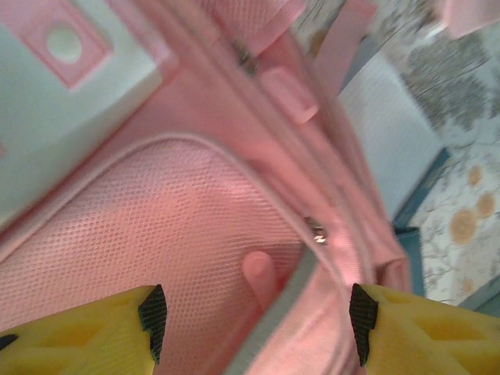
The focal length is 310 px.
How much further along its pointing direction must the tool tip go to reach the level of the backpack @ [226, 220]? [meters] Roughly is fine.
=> The approach depth from the fingertips to the backpack @ [226, 220] is about 0.05 meters.
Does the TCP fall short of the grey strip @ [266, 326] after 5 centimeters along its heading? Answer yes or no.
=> No
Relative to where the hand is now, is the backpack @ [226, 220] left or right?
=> Measured against the claw, the backpack @ [226, 220] lies left.
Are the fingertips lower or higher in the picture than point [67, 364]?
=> The fingertips are higher in the picture.
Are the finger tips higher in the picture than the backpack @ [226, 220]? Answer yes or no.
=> No.
